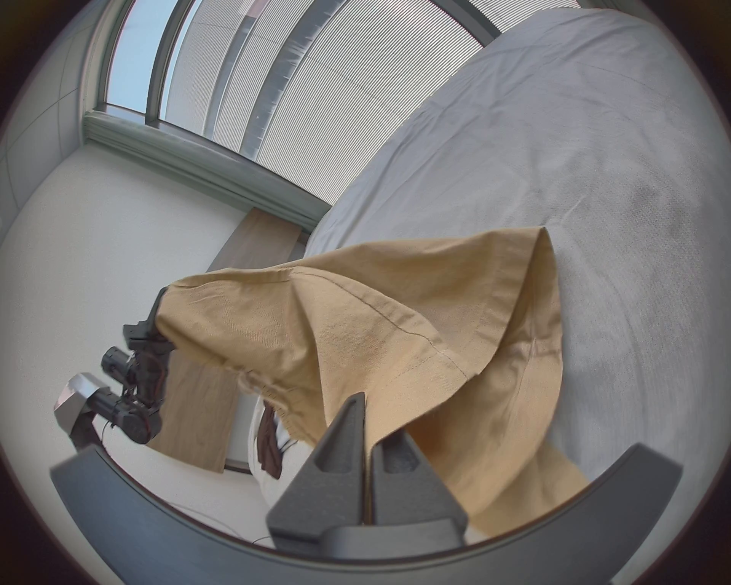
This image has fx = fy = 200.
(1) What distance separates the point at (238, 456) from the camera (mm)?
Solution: 611mm
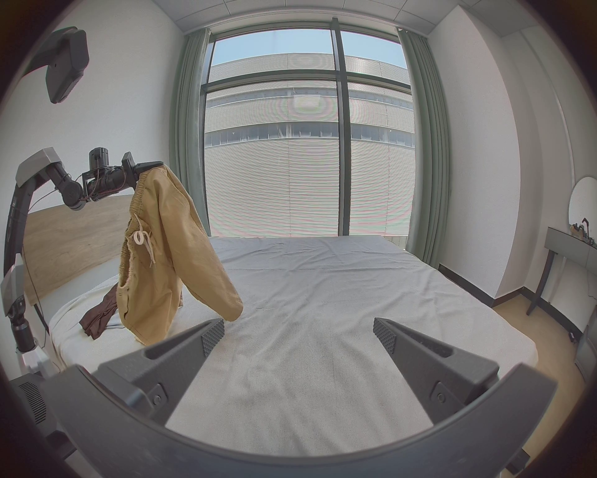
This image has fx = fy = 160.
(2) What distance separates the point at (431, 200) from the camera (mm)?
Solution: 1270mm
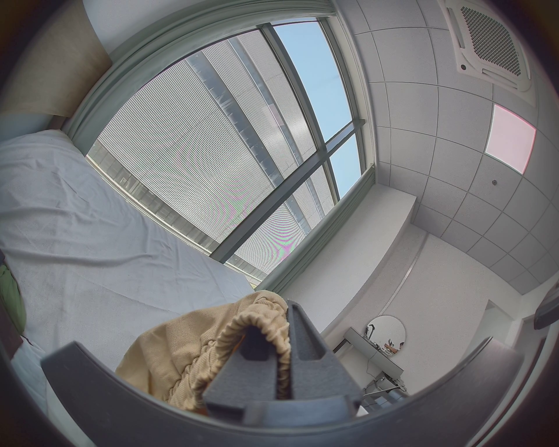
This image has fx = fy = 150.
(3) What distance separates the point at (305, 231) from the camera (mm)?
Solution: 2042mm
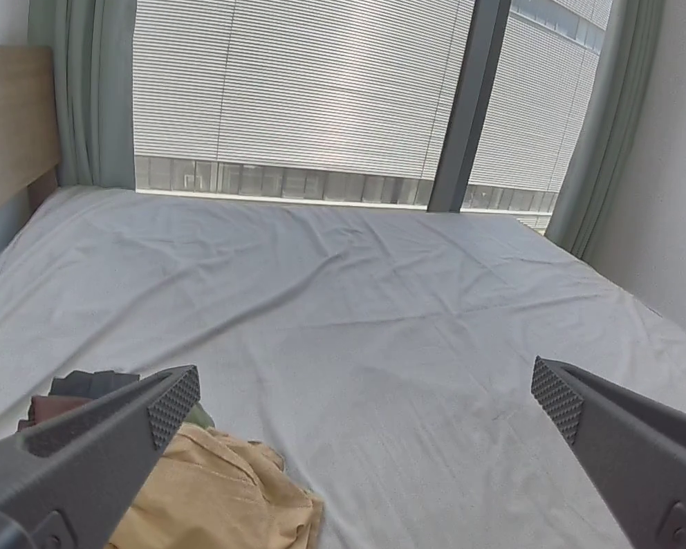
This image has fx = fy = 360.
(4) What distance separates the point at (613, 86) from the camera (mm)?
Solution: 1394mm
